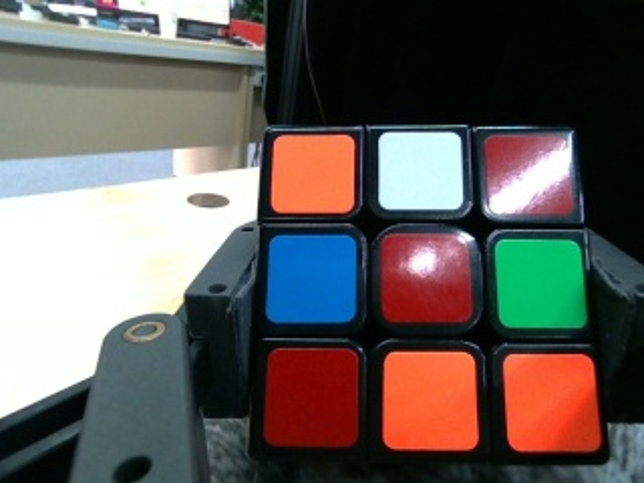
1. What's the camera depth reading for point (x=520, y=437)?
7.2 centimeters
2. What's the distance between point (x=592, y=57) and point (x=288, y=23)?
97.6 centimeters
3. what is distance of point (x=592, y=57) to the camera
99.4 centimeters
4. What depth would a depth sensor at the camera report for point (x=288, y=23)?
151.6 centimeters
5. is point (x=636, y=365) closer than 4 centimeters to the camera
nope
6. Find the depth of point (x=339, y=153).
8.9 centimeters
